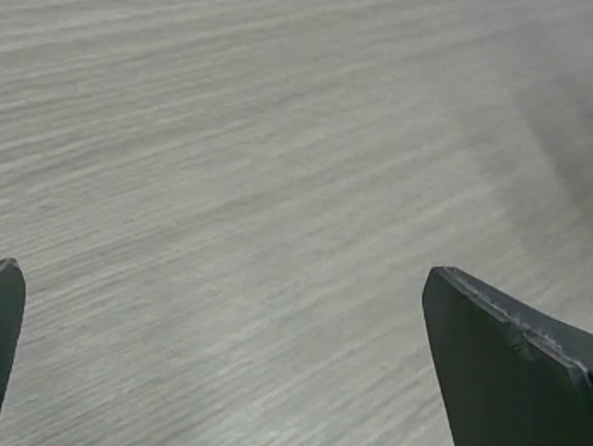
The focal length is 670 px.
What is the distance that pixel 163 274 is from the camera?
0.25m

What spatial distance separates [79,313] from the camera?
227 millimetres

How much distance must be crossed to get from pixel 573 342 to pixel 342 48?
263mm

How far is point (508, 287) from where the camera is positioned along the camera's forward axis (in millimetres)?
332

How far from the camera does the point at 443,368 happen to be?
0.15m

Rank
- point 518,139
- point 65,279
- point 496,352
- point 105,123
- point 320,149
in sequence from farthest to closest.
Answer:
point 518,139 > point 320,149 > point 105,123 > point 65,279 > point 496,352

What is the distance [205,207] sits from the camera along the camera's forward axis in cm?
26.8

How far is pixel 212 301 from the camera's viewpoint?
0.831 ft

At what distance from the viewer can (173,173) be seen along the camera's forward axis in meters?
0.27

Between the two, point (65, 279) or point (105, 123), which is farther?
point (105, 123)

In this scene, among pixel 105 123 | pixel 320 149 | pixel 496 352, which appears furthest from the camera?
pixel 320 149

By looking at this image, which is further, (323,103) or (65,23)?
(323,103)

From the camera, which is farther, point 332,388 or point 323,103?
point 323,103

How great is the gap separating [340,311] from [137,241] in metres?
0.09

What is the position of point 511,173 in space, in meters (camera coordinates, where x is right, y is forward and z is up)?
(0.114, 0.367, 0.027)

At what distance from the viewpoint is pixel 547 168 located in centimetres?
38.4

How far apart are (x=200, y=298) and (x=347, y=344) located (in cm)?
6.5

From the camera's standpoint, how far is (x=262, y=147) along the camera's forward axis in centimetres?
29.3

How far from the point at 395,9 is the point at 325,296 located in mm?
184

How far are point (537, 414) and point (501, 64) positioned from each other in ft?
1.10

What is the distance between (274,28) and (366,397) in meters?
0.18

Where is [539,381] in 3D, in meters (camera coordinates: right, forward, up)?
(0.035, 0.102, -0.023)

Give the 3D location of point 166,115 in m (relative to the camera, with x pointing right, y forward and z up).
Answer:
(-0.054, 0.275, 0.045)
